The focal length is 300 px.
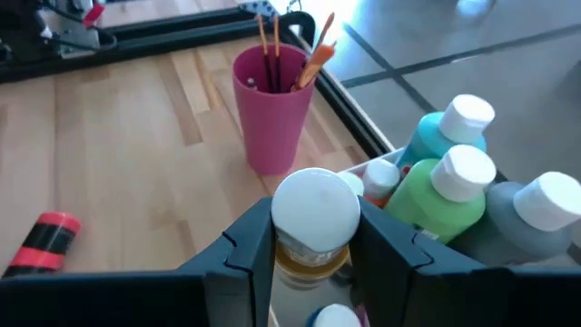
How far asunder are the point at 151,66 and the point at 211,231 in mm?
299

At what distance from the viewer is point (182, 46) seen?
1.591 ft

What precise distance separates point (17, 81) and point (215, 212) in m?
0.367

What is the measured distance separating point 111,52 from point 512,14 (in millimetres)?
3189

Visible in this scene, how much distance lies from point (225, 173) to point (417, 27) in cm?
245.2

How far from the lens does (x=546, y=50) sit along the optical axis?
217.7cm

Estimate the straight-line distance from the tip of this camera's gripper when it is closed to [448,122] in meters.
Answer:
0.140

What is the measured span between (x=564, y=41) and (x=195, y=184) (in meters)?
3.094

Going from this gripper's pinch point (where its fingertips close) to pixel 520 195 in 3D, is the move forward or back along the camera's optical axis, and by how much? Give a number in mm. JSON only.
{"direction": "forward", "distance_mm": 64}

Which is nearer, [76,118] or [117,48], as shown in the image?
[76,118]

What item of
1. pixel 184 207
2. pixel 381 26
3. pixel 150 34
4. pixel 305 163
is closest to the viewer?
pixel 184 207

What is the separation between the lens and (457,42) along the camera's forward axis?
2.183 m

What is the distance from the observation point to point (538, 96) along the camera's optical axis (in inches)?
72.32

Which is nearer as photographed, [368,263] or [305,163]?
[368,263]

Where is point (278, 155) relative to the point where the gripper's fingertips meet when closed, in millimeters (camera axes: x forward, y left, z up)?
(214, 22, 24)

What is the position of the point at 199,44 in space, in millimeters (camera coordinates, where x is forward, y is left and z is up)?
(493, 149, 195)

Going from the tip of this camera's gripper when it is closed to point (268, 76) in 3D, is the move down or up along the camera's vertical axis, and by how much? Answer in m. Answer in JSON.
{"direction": "up", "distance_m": 0.103}

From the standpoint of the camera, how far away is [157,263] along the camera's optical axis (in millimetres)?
282

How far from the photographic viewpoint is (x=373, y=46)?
208.6 centimetres

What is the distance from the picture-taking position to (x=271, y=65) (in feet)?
0.977

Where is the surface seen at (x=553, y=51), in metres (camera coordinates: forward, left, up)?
(2.172, -1.962, 0.812)

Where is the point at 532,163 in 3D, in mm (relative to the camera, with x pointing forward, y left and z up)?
(1512, -1259, -11)

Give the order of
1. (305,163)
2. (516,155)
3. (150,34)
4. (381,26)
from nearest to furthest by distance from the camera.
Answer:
(305,163) < (150,34) < (516,155) < (381,26)

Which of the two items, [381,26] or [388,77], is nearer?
[388,77]

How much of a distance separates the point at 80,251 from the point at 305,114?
0.256 metres

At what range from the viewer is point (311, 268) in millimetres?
105

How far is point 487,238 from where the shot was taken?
0.183 metres
